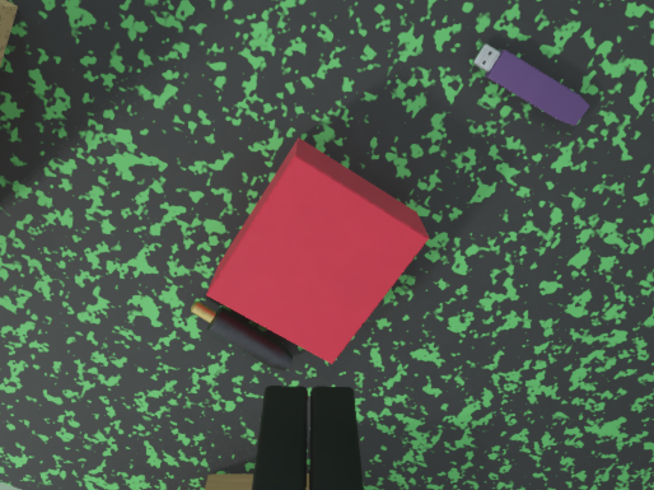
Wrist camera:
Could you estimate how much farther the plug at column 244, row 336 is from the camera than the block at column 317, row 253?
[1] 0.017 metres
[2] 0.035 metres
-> 2
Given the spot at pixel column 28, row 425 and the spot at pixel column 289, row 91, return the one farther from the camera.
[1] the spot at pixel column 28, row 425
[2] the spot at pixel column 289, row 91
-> 1
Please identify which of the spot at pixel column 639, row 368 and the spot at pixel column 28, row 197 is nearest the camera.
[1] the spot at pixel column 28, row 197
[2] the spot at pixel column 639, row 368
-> 1
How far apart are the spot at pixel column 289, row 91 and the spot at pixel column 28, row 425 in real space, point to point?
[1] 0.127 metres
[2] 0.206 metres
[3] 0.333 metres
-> 2
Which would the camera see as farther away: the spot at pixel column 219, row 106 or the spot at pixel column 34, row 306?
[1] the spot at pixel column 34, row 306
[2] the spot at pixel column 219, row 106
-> 1
